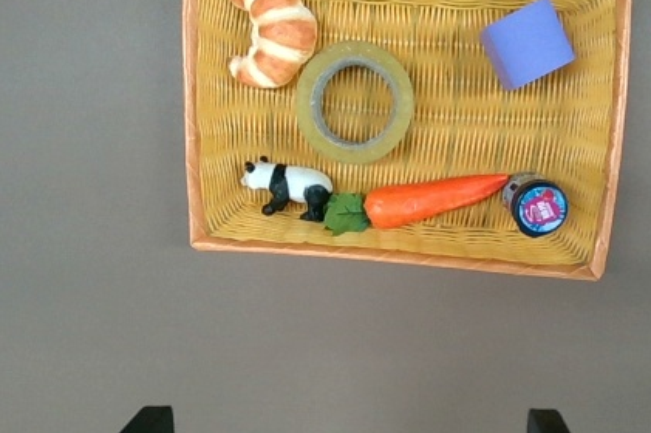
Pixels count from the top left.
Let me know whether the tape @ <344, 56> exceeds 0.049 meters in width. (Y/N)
Y.
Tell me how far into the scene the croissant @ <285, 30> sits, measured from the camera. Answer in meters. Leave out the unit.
0.545
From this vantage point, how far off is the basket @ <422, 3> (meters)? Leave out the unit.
0.582
